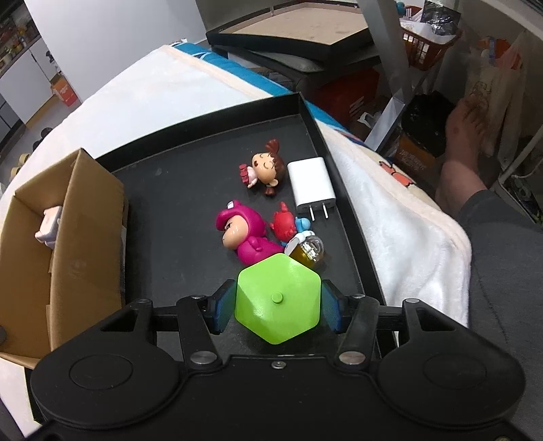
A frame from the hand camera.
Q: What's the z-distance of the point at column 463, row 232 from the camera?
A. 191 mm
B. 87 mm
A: A.
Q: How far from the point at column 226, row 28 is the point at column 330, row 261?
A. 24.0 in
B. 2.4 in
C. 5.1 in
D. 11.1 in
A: A.
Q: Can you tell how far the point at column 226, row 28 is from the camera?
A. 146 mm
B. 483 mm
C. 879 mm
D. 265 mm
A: B.
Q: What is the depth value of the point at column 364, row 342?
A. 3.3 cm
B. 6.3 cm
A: B.
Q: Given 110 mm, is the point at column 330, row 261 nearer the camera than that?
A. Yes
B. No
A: B.
